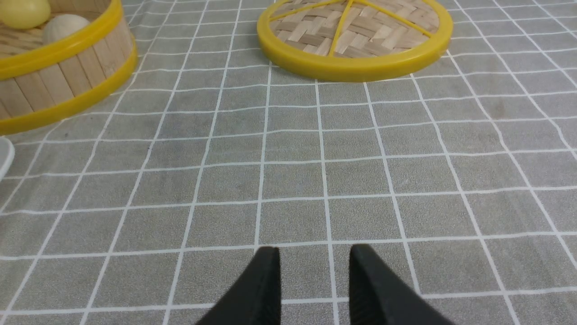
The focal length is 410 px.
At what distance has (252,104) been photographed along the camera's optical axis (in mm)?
391

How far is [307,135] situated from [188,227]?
5.06 inches

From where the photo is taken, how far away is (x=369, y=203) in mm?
292

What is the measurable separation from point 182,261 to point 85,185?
0.384ft

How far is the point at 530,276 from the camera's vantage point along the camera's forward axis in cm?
24.4

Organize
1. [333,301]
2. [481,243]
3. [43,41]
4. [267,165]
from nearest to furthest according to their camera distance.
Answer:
[333,301], [481,243], [267,165], [43,41]

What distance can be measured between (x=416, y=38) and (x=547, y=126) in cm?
15.3

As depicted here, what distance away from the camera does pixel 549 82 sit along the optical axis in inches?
15.45

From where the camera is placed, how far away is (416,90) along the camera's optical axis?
1.289ft

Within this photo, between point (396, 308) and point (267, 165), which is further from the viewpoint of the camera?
point (267, 165)

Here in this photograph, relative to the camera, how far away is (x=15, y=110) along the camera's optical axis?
14.46 inches

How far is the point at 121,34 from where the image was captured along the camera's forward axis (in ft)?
1.416

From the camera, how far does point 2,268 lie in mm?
269

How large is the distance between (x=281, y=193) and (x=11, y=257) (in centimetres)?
18.7

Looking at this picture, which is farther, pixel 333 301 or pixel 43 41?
pixel 43 41

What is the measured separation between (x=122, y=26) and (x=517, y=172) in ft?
1.321

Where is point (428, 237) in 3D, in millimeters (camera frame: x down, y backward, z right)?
(44, -268, 86)

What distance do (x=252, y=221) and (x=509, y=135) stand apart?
0.222 meters

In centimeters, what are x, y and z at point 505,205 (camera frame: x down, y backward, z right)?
(2.5, -28.4, 14.4)

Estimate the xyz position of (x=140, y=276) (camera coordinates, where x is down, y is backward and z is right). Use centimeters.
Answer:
(6.7, -25.8, -9.8)

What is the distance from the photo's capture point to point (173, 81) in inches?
16.91

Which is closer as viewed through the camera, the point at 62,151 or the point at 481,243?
the point at 481,243

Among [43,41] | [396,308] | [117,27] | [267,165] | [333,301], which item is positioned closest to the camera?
[396,308]
